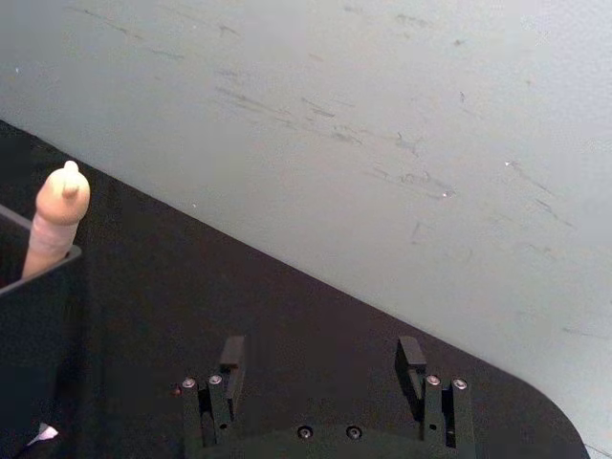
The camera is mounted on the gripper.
Relative to the camera, the spot at pixel (262, 106) is deeper than the spoon @ (56, 218) by 267 millimeters.
Comparing how far the spot at pixel (291, 228) and the spot at pixel (326, 98) are from the camera, the nearer is the spot at pixel (326, 98).
The estimated depth of the spot at pixel (413, 327) from the camera is 426 millimeters.
Of the spot at pixel (256, 112) and the spot at pixel (255, 376), the one in front from the camera's view is the spot at pixel (255, 376).
The straight-line distance between the spot at pixel (291, 228) and the spoon @ (56, 218) is 316 millimeters.
